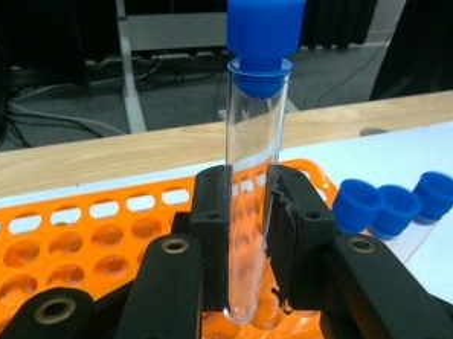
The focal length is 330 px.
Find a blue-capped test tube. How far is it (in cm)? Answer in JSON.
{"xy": [264, 20], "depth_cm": 5.3}
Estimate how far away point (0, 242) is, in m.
0.18
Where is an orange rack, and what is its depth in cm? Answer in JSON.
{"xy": [22, 249], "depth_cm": 18.6}
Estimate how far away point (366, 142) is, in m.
0.36
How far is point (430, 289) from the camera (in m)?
0.23
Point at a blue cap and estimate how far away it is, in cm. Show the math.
Location: (359, 200)
Opposite edges: (336, 200), (374, 215)
Size in the image = √((374 − 336)² + (215 − 200)²) = 41 px
True size ≈ 1.4 cm
Distance = focal length × true size / size in the image = 330 × 1.4 / 41 = 11.3 cm
